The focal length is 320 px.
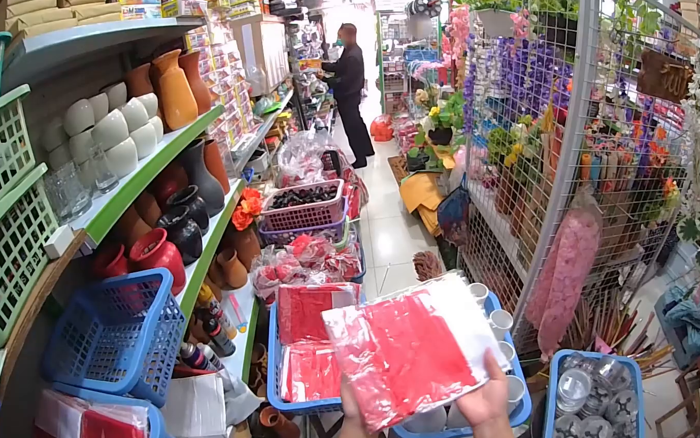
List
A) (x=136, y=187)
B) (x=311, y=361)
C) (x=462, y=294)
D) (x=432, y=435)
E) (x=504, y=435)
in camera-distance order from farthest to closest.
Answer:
1. (x=311, y=361)
2. (x=136, y=187)
3. (x=432, y=435)
4. (x=462, y=294)
5. (x=504, y=435)

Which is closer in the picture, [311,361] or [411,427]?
[411,427]

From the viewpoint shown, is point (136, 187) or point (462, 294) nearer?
point (462, 294)

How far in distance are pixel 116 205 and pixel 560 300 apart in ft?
4.054

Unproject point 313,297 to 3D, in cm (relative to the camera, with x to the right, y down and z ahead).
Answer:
(-11.8, 24.3, 97.0)

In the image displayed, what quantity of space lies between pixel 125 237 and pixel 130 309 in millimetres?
190

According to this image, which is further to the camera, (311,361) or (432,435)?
(311,361)

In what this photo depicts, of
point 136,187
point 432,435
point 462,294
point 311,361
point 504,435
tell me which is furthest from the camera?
point 311,361

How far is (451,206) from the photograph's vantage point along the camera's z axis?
1759 mm

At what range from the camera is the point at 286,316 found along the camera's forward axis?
95.0 centimetres

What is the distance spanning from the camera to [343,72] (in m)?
2.762

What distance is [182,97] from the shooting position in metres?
0.893

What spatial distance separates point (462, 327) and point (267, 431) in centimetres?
104.9

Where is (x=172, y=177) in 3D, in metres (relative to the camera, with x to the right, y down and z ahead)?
(-0.613, -0.151, 0.955)

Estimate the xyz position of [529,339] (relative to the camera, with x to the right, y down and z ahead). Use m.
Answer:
(0.798, 0.535, 1.173)

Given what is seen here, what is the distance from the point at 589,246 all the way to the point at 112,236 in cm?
134.4

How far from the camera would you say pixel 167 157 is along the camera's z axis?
79.5cm

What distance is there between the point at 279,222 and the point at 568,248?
1.248 metres

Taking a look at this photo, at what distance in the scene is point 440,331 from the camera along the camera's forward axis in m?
0.437

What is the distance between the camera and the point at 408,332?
44.4 centimetres

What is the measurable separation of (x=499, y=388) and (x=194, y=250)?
0.877 meters

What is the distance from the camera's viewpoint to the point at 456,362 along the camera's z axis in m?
0.402

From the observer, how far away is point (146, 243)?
74.6 cm
